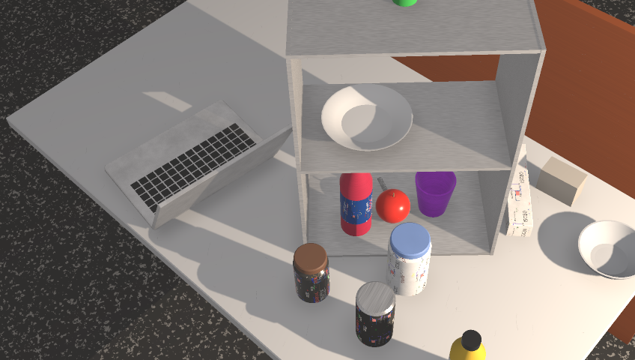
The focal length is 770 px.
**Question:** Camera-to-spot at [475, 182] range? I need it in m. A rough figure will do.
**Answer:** 1.6

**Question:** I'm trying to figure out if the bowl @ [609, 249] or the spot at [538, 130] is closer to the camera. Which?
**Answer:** bowl @ [609, 249]

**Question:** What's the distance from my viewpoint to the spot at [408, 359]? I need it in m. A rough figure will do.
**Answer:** 1.3

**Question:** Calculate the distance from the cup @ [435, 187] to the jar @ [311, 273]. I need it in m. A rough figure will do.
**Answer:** 0.3

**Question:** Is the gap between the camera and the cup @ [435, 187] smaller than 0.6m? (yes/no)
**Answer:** no

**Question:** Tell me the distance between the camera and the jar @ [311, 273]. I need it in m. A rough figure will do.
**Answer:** 1.3

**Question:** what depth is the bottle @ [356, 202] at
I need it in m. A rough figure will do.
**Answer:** 1.4

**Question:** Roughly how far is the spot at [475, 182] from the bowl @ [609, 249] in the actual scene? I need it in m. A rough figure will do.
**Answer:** 0.3

